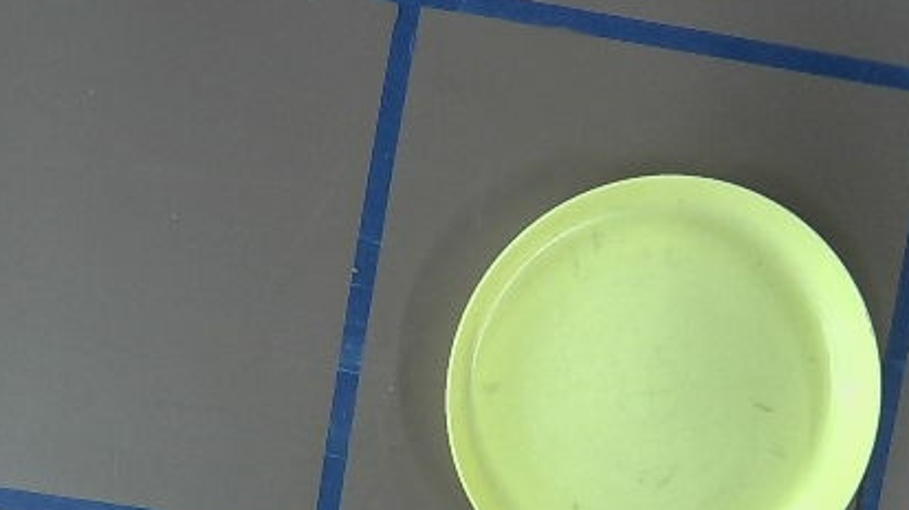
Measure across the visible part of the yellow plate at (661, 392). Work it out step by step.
True size: about 18.6 cm
Edges: (445, 395), (881, 395)
Size in the image = 881 - 445 = 436 px
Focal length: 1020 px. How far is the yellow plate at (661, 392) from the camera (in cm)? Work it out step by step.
Distance from the camera = focal length * true size / size in the image = 1020 * 18.6 / 436 = 43.5 cm
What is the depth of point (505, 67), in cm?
42.7
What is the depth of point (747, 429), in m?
0.44
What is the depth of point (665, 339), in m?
0.44
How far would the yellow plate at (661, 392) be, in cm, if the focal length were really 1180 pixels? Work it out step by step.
Distance from the camera = focal length * true size / size in the image = 1180 * 18.6 / 436 = 50.3 cm
